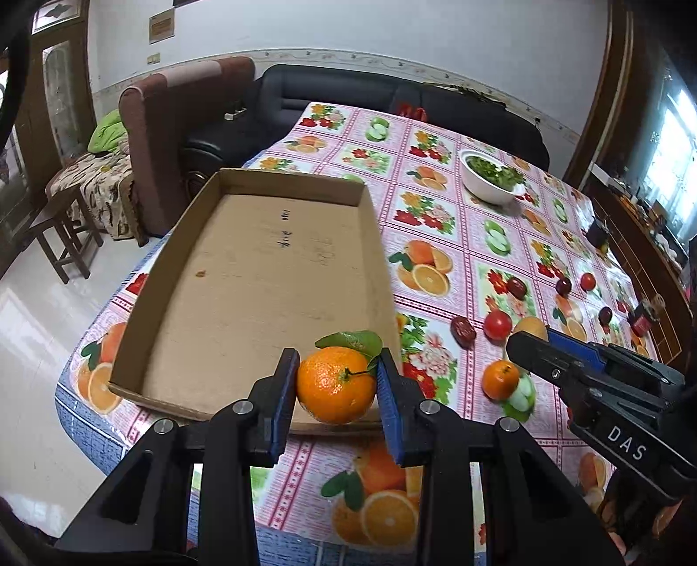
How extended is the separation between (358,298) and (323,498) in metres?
0.177

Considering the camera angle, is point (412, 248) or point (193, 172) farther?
point (193, 172)

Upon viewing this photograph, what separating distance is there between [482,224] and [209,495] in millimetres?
458

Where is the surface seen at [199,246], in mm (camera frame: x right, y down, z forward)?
(-164, -41, 266)

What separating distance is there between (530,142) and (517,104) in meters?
0.310

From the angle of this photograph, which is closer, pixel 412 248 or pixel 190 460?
pixel 190 460

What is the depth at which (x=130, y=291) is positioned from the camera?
0.214 metres

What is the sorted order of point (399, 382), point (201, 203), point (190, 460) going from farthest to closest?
1. point (201, 203)
2. point (399, 382)
3. point (190, 460)

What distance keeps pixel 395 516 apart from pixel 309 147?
54.9 cm

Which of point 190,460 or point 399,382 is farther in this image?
point 399,382

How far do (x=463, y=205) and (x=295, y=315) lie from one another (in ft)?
1.151

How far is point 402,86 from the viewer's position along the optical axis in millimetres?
1219

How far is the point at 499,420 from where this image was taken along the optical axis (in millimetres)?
69

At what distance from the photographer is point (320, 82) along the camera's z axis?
48.76 inches

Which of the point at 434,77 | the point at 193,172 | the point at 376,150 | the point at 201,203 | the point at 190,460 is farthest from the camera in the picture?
the point at 434,77

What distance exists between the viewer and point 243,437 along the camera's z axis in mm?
66

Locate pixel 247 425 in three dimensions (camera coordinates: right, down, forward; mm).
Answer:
(-30, 43, 70)

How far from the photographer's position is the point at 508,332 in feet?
0.781

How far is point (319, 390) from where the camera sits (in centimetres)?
9.7

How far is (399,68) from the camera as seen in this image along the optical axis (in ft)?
4.170

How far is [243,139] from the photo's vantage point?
117.8 cm

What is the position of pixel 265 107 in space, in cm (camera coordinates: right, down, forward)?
(-48.2, -104.5, 131.6)

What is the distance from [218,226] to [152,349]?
16.7 cm
